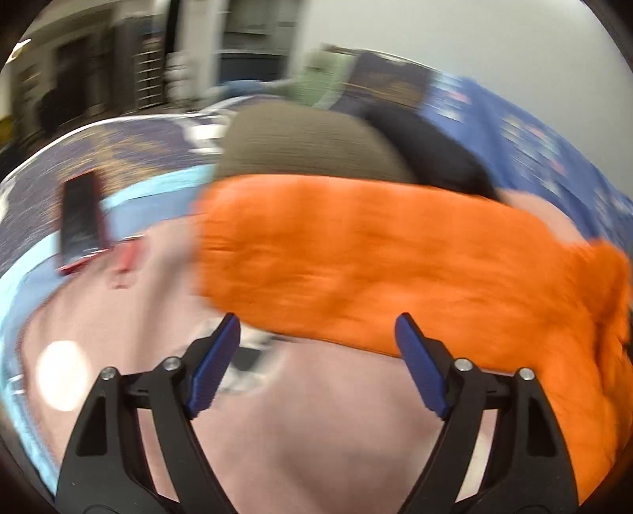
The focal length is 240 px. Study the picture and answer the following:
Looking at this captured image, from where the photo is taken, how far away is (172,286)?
0.218 meters

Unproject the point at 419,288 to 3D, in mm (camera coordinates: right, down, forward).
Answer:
(90, 32, 197)

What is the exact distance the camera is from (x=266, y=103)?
0.357m

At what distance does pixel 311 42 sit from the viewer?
3.746ft

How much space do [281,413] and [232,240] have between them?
14.8 centimetres

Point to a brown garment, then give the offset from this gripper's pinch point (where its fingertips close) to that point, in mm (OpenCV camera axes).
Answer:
(309, 146), offset (-7, -149, 119)

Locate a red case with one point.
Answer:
(81, 218)

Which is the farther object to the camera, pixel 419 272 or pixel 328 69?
pixel 328 69

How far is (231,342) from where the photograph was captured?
96mm

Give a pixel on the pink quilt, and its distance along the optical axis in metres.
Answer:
(277, 435), 0.143 metres

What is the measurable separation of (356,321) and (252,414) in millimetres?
120

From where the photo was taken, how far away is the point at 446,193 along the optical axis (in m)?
0.197

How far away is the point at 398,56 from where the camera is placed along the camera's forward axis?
2.885 feet

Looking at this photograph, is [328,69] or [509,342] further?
[328,69]

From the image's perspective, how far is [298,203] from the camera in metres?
0.203

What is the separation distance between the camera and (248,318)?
216mm

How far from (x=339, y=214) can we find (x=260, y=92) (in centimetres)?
109.0

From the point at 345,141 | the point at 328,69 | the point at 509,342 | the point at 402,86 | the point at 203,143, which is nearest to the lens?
the point at 509,342

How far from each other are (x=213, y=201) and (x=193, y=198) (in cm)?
14.2

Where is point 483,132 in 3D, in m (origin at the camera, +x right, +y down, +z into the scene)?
(0.716, -0.512, 0.769)
